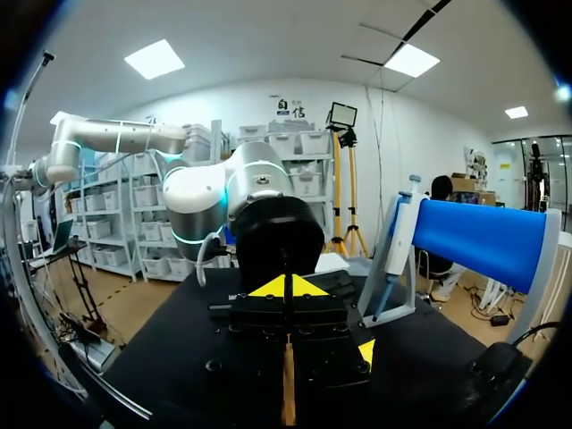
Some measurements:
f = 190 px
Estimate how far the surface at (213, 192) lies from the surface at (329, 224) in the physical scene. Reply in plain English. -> From the surface at (329, 224) to the surface at (213, 192) it is 2.14 m.
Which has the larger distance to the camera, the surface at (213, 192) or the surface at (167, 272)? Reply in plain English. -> Measured from the camera, the farther of the surface at (213, 192) and the surface at (167, 272) is the surface at (167, 272).
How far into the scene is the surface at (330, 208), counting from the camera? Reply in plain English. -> From the look of it, the surface at (330, 208) is 2.31 m from the camera.
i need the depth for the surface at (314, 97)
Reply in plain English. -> The depth of the surface at (314, 97) is 2.25 m.
